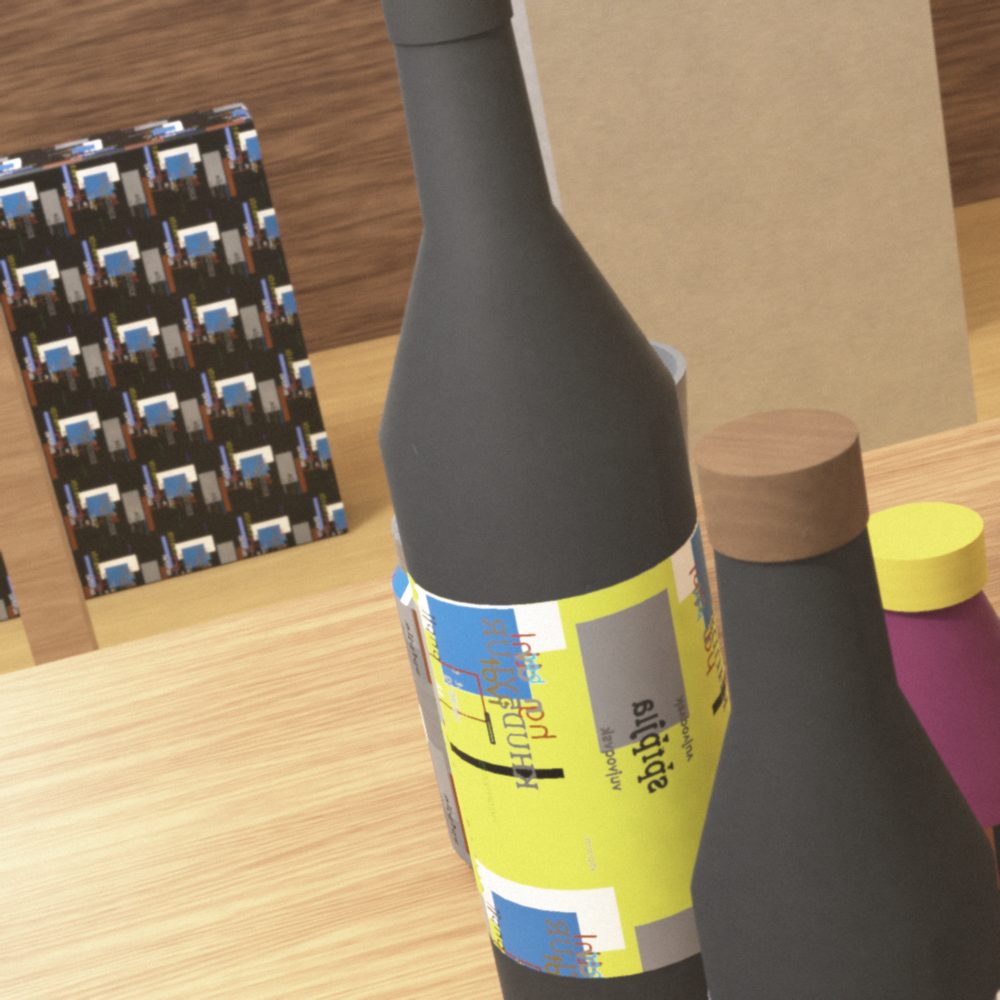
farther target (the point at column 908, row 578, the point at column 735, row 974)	point at column 908, row 578
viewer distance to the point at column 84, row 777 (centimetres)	85.9
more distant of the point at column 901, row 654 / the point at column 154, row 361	point at column 154, row 361
